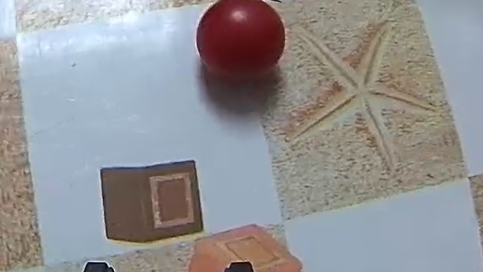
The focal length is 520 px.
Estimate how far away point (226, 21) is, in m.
0.128
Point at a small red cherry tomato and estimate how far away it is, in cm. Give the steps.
Location: (241, 31)
Opposite edges: (196, 39), (284, 30)
Apparent size = sqrt((284 - 196)^2 + (39 - 30)^2) = 88 px
Physical size: about 2.3 cm
Distance = focal length * physical size / apparent size = 520 * 2.3 / 88 = 13.6 cm
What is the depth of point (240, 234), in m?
0.135
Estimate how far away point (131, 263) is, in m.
0.132
